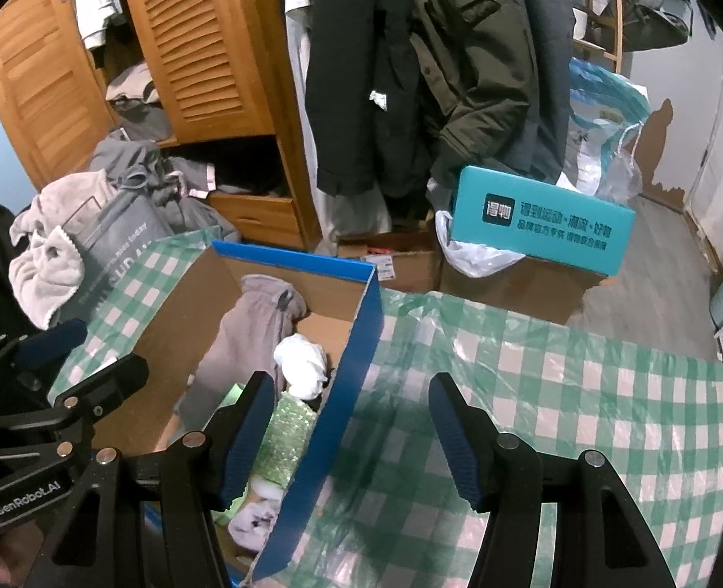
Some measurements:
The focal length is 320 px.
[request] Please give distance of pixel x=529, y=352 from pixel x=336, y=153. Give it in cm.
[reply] ~47.7 centimetres
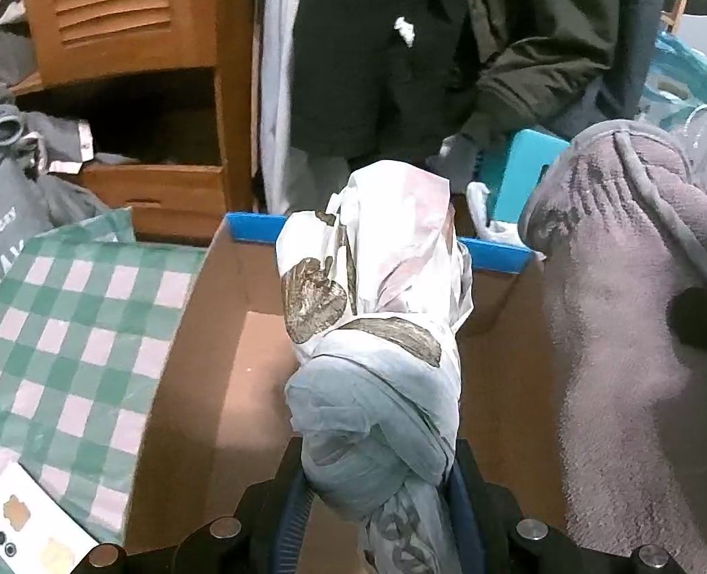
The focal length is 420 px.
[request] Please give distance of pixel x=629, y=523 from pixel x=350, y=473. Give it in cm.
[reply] ~9.4 centimetres
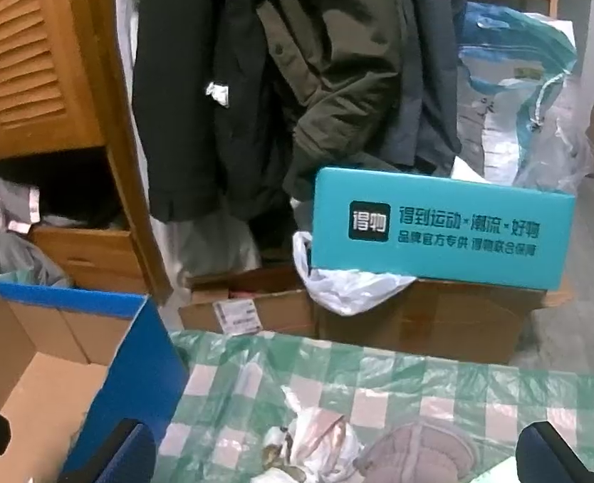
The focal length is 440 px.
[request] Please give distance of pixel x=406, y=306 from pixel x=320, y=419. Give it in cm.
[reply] ~33.5 centimetres
